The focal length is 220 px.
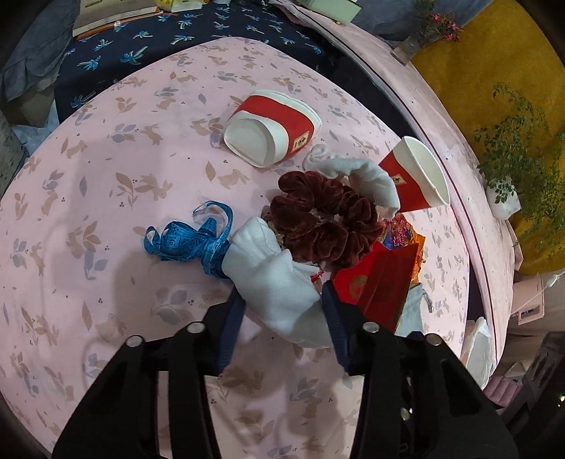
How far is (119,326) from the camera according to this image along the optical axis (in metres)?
0.11

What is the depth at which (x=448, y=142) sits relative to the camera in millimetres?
442

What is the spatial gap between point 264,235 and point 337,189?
71 mm

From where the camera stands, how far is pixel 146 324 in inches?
4.61

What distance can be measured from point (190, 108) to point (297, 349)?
25.1 centimetres

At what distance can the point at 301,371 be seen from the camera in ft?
0.49

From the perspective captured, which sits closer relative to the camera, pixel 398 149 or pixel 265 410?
pixel 265 410

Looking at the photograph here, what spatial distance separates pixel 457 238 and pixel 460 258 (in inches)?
1.70

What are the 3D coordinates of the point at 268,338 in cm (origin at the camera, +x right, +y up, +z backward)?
(-1.1, -8.2, -14.9)

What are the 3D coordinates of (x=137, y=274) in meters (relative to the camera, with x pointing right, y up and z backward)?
(-0.103, -0.032, -0.126)

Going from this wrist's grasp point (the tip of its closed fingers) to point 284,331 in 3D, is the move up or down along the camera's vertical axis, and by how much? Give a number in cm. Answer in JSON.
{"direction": "down", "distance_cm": 2.2}

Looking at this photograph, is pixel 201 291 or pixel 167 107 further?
pixel 167 107

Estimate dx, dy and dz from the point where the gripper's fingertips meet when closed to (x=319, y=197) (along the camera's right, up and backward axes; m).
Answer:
(0.027, 0.059, -0.028)

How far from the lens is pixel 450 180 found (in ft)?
1.17

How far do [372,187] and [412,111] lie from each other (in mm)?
387

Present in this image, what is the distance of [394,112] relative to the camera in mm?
402

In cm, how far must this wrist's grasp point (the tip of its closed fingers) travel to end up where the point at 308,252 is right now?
3.5

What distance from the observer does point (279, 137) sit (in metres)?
0.16

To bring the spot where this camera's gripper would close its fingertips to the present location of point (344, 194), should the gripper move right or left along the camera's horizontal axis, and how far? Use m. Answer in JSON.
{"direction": "right", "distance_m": 0.047}

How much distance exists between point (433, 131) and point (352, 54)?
0.909 feet

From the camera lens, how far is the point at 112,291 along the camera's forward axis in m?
0.11

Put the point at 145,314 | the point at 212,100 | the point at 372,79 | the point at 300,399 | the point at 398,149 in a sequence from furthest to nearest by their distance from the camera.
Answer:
the point at 372,79 > the point at 212,100 > the point at 398,149 > the point at 300,399 > the point at 145,314

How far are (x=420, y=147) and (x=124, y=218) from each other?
272 mm

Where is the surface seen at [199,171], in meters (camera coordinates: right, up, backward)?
(-0.071, 0.049, -0.170)

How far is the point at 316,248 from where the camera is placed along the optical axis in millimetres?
154

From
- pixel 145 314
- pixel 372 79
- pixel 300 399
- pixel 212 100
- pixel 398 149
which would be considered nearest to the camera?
pixel 145 314

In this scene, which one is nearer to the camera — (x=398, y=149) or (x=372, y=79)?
(x=398, y=149)
